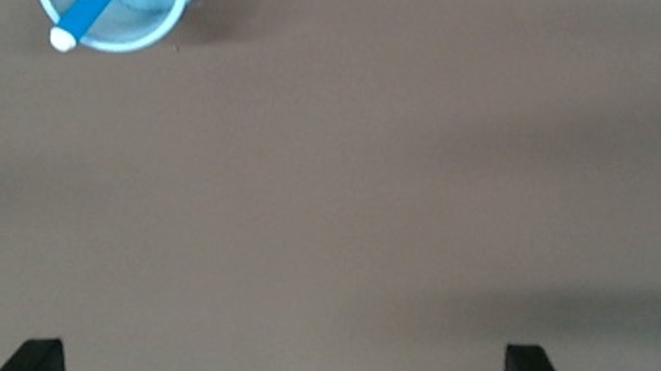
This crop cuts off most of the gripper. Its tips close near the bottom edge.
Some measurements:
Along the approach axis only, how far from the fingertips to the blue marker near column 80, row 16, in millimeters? 281 millimeters
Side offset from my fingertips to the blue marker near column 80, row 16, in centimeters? left by 13.8 centimeters
